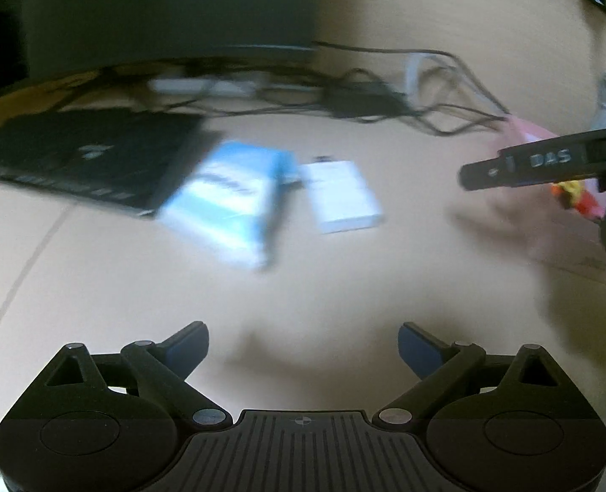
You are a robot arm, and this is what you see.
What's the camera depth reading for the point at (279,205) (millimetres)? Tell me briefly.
Roughly 272 millimetres.

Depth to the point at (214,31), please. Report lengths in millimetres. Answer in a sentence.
That's 277 millimetres.

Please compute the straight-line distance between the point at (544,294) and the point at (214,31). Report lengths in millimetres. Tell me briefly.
About 430 millimetres apart.

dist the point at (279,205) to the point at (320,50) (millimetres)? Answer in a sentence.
The distance is about 286 millimetres.

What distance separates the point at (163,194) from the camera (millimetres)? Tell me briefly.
Roughly 253 millimetres.

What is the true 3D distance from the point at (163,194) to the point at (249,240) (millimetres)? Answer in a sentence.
I'd say 102 millimetres.

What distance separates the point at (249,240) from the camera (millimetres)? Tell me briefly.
214 millimetres, roughly.

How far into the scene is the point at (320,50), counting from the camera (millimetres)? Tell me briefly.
399 millimetres from the camera.

